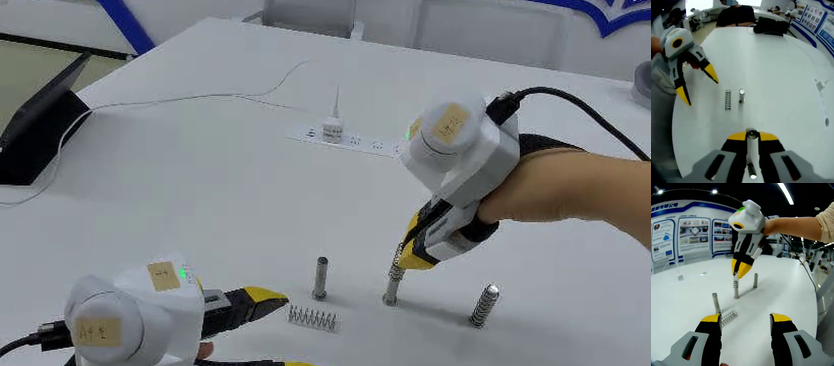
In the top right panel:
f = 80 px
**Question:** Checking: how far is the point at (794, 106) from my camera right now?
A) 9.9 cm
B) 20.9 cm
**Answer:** B

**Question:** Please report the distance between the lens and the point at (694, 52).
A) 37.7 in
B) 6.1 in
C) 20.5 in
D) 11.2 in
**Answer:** B

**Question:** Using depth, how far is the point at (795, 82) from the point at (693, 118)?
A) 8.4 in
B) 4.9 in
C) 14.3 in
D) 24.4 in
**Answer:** C

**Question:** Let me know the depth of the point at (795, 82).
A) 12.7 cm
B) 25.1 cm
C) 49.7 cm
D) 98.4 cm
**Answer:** B

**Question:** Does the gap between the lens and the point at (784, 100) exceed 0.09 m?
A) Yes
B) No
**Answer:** A

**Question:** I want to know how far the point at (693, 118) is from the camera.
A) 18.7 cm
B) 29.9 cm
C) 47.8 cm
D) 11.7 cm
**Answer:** A

